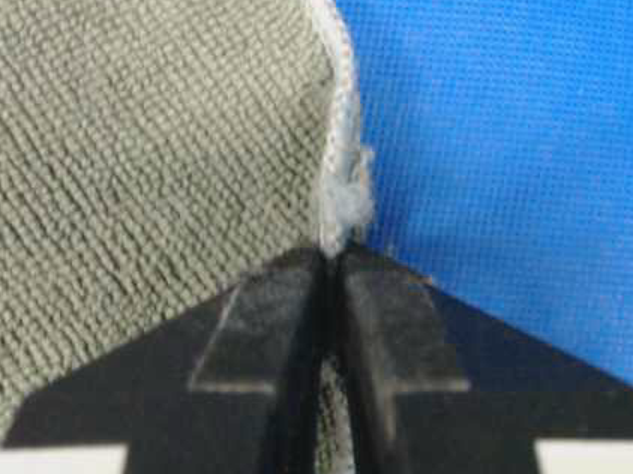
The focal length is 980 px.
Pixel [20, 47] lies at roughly 15.2 cm from the camera.
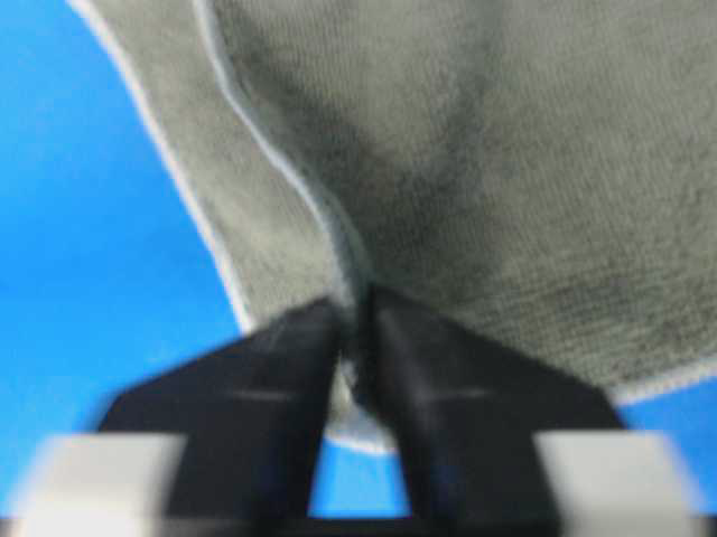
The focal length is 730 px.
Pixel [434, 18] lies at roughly 18.0 cm from the camera.
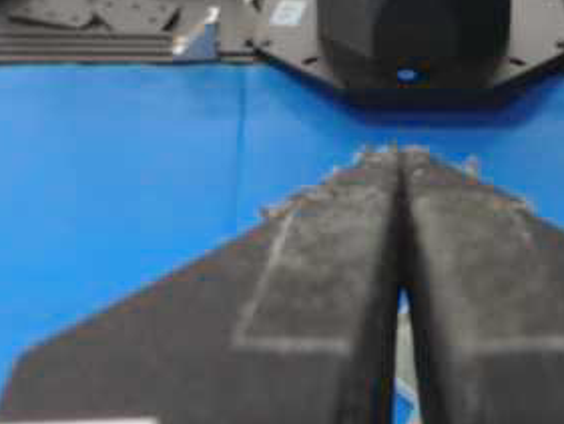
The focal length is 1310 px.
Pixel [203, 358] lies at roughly 9.0 cm from the camera.
